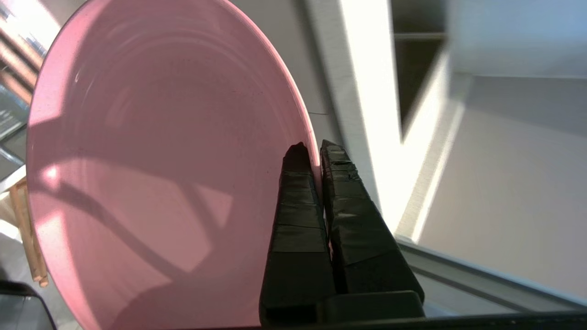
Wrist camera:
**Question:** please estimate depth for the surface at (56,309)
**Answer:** 665 mm.

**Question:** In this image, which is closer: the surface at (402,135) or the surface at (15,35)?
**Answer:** The surface at (15,35).

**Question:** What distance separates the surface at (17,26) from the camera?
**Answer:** 350 mm.

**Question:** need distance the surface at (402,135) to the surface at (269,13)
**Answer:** 343 mm.

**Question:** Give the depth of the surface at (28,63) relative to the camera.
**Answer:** 365 mm.

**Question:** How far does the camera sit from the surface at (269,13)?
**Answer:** 348 mm.

